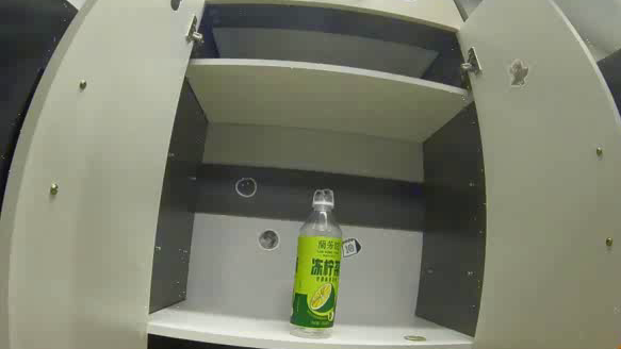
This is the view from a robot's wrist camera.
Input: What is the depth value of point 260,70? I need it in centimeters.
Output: 52.2 cm
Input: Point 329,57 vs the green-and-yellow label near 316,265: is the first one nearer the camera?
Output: nope
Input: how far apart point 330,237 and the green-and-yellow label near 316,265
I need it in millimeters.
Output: 44 mm
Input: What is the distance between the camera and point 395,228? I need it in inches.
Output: 27.0 in
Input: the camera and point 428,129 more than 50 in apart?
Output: nope
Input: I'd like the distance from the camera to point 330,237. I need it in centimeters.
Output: 42.4 cm
